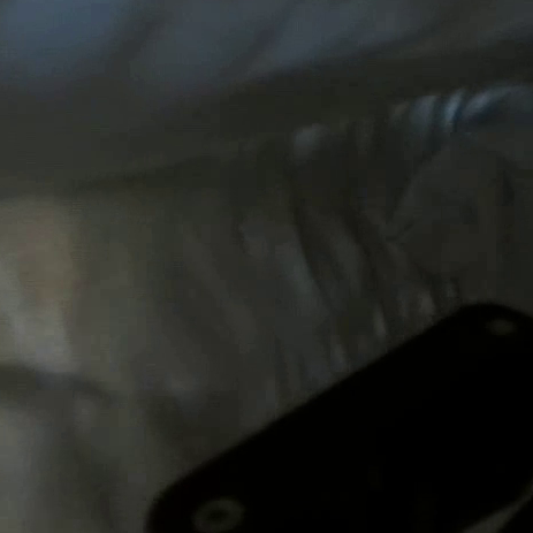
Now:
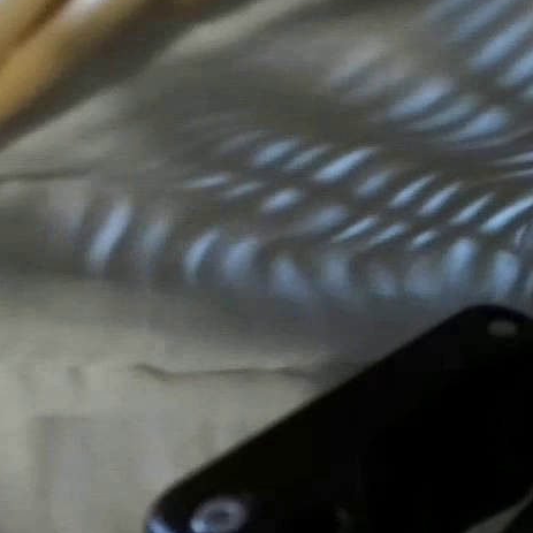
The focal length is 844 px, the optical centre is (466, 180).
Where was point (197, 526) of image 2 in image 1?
on the gripper
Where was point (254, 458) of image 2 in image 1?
on the gripper
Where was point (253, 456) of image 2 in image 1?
on the gripper
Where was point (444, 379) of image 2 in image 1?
on the gripper
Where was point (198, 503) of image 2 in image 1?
on the gripper
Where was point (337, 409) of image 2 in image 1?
on the gripper
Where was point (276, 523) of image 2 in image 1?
on the gripper
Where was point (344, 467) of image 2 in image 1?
on the gripper
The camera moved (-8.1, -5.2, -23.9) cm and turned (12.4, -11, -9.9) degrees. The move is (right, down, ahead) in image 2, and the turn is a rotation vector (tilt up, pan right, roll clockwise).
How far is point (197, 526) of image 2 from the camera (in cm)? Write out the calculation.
In image 1: it moves with the camera, so can't triangulate
Depth ≈ 8.4 cm
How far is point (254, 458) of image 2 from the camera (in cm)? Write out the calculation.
In image 1: it moves with the camera, so can't triangulate
Depth ≈ 9.4 cm
